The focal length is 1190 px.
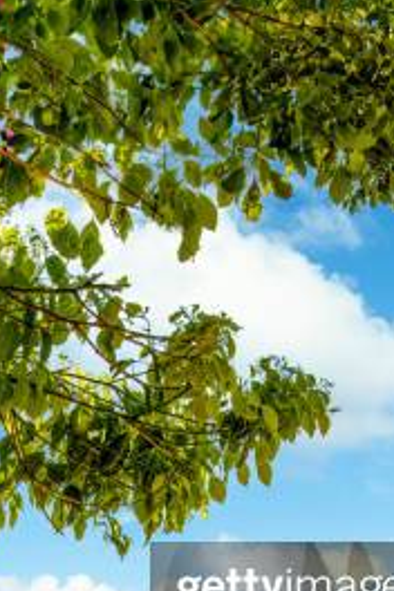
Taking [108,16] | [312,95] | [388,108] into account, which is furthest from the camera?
[388,108]

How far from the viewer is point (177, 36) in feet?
12.0

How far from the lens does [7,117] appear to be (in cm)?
449

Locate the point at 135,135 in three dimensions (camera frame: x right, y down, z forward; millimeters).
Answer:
(-211, -550, 4190)

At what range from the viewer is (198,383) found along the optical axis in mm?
4473

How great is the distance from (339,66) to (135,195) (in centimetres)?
194

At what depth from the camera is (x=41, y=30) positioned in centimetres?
394

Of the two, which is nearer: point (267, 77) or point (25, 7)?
point (25, 7)

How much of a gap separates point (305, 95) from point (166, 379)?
1.21 meters

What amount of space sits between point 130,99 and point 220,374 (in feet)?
3.50

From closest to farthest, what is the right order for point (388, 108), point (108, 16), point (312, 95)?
1. point (108, 16)
2. point (312, 95)
3. point (388, 108)

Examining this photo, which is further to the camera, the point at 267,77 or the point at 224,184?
the point at 267,77

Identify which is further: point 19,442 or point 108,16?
point 19,442

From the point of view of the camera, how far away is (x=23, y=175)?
4.16 meters

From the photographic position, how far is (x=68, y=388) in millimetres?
5499

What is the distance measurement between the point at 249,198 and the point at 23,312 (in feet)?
3.23

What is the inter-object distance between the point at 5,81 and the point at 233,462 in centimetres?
180

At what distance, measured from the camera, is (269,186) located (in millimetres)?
3927

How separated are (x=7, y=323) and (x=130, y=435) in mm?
896

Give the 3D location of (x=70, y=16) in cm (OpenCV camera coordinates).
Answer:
(-40, -89, 394)

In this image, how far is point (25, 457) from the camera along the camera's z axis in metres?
5.14

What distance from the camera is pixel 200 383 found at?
4.48 metres

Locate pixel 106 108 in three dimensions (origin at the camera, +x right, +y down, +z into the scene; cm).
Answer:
(-30, -61, 399)
